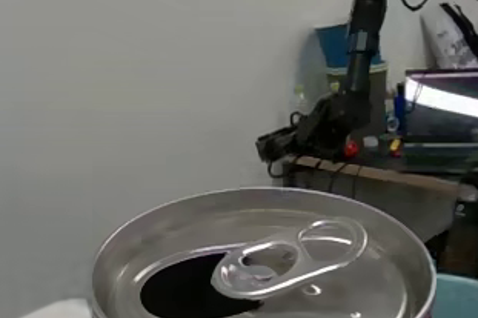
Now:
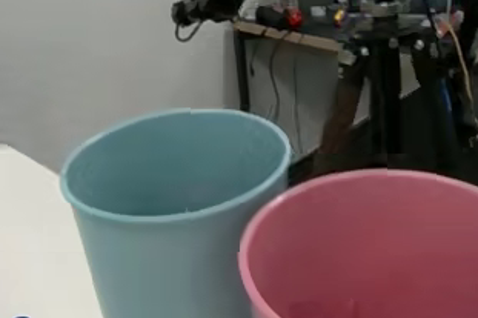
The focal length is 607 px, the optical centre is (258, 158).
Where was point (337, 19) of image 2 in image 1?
[393, 149]
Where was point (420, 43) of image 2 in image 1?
out of view
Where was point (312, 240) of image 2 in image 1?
out of view
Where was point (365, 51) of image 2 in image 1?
out of view
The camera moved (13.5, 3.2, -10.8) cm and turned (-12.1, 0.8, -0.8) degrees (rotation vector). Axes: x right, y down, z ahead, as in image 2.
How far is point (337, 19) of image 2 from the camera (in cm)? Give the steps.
Same point in image 1: (393, 149)
Lens distortion: small
Without the rotation = (393, 149) rotated by (12.1, -0.8, 0.8) degrees = (388, 21)
Disparity in x = 388 - 337 = 51 px
Pixels from centre = 388 - 258 = 130 px
Depth = (focal length · move right - pixels from centre · move ahead) / disparity = (607 · 13.5 - 130 · (-10.8)) / 51 = (8194.5 - (-1404)) / 51 = 9598.5 / 51 = 188.2 cm
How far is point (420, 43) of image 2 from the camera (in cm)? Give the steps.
Same point in image 1: out of view, so can't triangulate
Depth ≈ 89.2 cm
